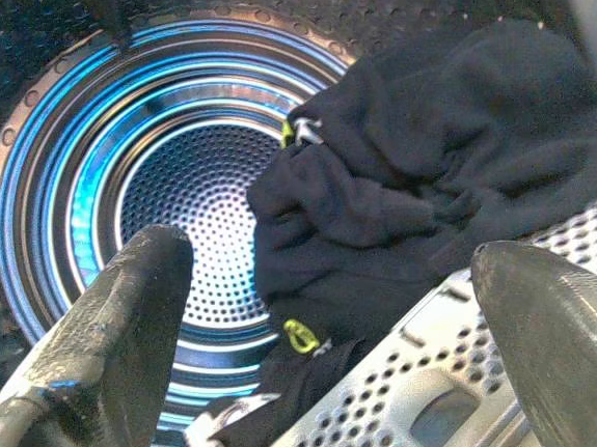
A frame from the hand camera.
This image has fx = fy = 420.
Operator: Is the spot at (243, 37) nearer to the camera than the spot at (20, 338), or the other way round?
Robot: spot at (20, 338)
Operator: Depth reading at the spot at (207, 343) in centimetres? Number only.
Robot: 61.2
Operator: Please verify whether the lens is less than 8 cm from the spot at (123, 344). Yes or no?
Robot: yes
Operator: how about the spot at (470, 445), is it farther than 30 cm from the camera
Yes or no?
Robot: no
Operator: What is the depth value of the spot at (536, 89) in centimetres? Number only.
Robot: 19.1
